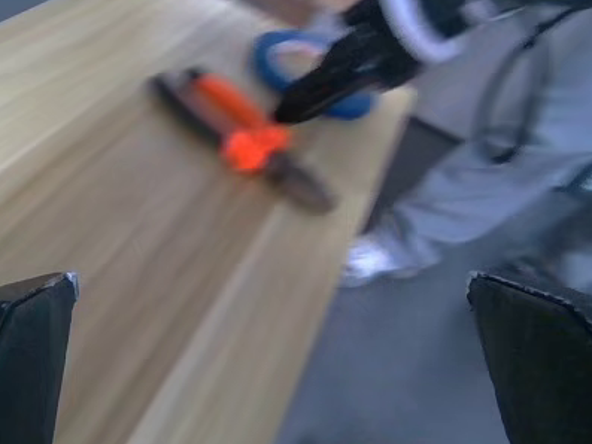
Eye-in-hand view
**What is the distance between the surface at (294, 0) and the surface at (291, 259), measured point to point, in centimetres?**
80.0 centimetres or so.

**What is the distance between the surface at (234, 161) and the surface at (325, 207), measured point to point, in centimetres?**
6.7 centimetres or so.

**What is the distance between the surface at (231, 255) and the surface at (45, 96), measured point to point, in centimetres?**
16.4 centimetres or so.

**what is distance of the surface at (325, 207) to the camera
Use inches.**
Around 15.0 inches.

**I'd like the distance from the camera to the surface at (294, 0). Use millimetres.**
Maybe 1032 millimetres.

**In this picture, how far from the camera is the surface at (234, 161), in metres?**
Its depth is about 0.387 metres.

